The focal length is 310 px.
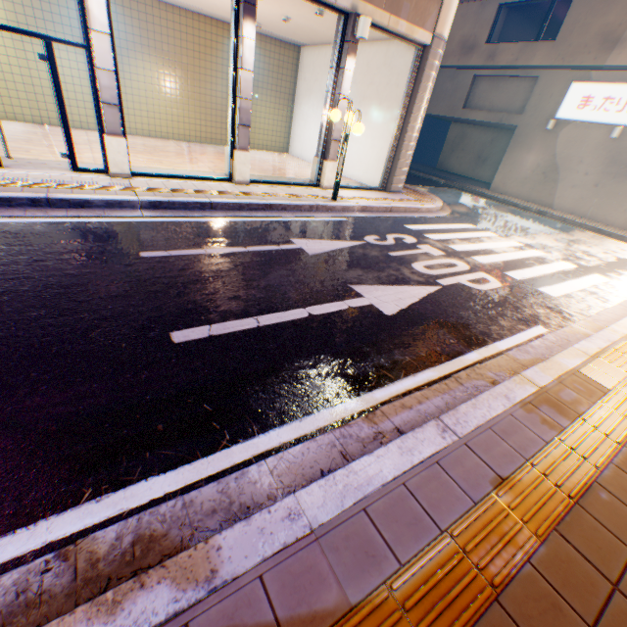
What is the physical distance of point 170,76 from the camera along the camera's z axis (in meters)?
12.4

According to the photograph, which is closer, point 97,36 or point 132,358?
point 132,358

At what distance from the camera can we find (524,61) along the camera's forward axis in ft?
51.9

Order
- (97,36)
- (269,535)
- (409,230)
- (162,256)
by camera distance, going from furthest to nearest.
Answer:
(409,230), (97,36), (162,256), (269,535)

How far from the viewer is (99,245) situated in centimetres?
464

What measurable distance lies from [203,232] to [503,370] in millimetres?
5204

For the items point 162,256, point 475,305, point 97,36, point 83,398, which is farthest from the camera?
point 97,36

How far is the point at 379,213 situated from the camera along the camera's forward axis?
9492mm

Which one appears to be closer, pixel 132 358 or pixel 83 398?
pixel 83 398

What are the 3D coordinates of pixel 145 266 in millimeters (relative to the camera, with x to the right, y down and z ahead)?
(-2322, -643, 4332)

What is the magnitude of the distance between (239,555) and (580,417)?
315cm

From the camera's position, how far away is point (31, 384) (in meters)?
2.46

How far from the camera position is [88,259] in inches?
167

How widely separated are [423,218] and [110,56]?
8599mm

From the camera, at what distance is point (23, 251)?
13.5 ft

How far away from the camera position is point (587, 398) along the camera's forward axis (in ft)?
10.4

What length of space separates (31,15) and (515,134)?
20.7m

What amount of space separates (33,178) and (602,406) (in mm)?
9457

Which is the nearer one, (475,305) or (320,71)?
(475,305)

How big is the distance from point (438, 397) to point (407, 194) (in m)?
10.8

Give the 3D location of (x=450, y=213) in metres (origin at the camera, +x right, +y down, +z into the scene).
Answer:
(5.03, -3.70, 11.55)

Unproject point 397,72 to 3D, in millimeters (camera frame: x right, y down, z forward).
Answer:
(2764, -7936, 10344)

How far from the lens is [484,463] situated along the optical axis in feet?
7.55
